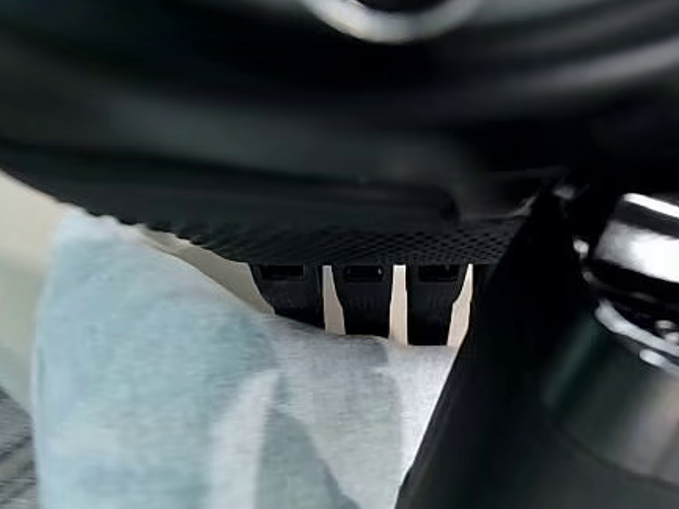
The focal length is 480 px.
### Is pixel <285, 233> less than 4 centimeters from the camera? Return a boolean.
false

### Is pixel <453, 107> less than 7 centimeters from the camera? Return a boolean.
true

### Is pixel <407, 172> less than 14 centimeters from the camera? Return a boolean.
true

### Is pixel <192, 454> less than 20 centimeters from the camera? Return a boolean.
true

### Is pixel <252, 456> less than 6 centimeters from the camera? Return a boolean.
false

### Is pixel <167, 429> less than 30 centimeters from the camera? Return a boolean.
true

